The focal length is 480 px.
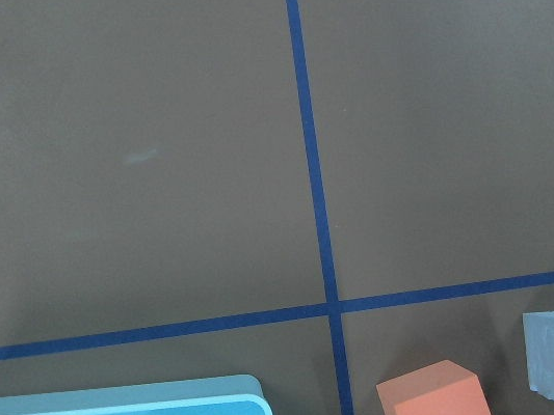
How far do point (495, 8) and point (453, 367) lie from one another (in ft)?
1.033

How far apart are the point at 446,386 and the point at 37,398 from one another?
0.293m

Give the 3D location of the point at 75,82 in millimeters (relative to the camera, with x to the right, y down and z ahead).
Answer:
(-169, -105, 411)

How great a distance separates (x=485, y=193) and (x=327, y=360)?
0.194m

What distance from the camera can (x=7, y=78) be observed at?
0.410 m

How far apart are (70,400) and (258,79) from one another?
286mm

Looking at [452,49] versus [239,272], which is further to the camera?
[452,49]

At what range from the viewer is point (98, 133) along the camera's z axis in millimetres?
406

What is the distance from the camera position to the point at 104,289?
0.391 meters

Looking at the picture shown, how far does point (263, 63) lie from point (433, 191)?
0.183m

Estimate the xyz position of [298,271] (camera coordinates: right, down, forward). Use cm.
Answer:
(1.8, 5.2, 39.6)

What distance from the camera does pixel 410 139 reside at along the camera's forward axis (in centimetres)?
41.0

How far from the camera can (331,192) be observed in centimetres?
40.4

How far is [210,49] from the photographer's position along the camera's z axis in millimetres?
416

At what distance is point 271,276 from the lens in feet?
1.295

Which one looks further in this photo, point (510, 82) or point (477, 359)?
point (510, 82)

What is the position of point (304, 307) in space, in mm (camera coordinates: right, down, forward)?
(22, 82, 392)

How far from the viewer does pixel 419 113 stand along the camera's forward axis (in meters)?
0.413

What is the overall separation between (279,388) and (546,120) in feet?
1.062

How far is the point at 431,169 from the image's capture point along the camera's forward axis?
408 millimetres
